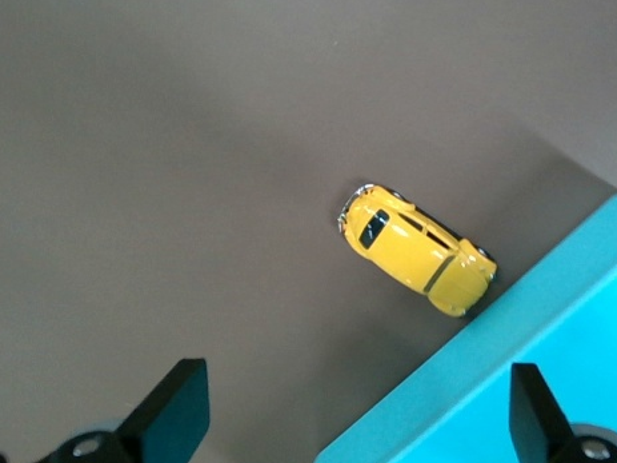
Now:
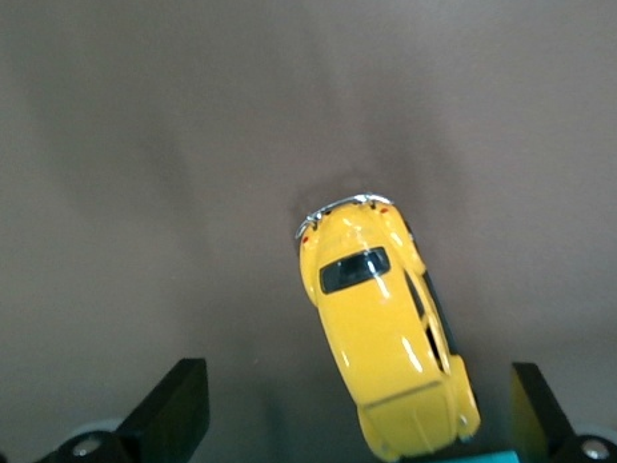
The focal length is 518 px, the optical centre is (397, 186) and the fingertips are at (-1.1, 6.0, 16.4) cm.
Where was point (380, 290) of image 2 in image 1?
[392, 229]
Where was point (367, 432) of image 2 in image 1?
[439, 306]
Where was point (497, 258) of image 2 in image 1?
[450, 175]
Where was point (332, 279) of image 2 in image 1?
[367, 240]
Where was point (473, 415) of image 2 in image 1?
[487, 263]
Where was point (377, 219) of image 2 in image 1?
[371, 197]
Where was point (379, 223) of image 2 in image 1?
[372, 198]
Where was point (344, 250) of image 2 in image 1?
[364, 222]
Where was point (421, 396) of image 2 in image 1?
[449, 268]
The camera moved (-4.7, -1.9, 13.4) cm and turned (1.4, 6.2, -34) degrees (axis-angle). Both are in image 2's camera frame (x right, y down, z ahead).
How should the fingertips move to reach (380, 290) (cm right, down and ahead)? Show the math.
Same point in image 1: (392, 229)
Lens distortion: small
Without the rotation = (392, 229) rotated by (-1.4, -6.2, 34) degrees = (312, 215)
Disparity in y = 215 - 290 = -75 px
Pixels from centre = 215 - 186 = 29 px
Depth = (focal length × move down - pixels from centre × move ahead) / disparity = (518 × (-1.9) - 29 × 13.4) / (-75) = (-984.2 - 388.6) / (-75) = -1372.8 / (-75) = 18.3 cm
Right of the camera = (x - centre x) × depth / focal length = (380 - 397) × 18.3 / 518 = -0.6 cm
Down from the camera = (y - centre y) × depth / focal length = (290 - 186) × 18.3 / 518 = 3.7 cm
From the fingertips = (right, down, depth) - fingertips = (-0.6, 3.7, 18.3) - (-1.1, 6.0, 16.4) = (0.5, -2.3, 1.9) cm
Would the fingertips close on that exact spot? no
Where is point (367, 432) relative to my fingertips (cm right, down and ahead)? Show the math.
Same point in image 1: (439, 306)
Lens distortion: small
Without the rotation = (439, 306) rotated by (-1.4, -6.2, 34) degrees = (307, 306)
Disparity in y = 306 - 432 = -126 px
Pixels from centre = 306 - 186 = 120 px
Depth = (focal length × move down - pixels from centre × move ahead) / disparity = (518 × (-1.9) - 120 × 13.4) / (-126) = (-984.2 - 1608) / (-126) = -2592.2 / (-126) = 20.6 cm
Right of the camera = (x - centre x) × depth / focal length = (367 - 397) × 20.6 / 518 = -1.2 cm
Down from the camera = (y - centre y) × depth / focal length = (432 - 186) × 20.6 / 518 = 9.8 cm
From the fingertips = (right, down, depth) - fingertips = (-1.2, 9.8, 20.6) - (-1.1, 6.0, 16.4) = (-0.1, 3.8, 4.2) cm
Would the fingertips close on that exact spot? no
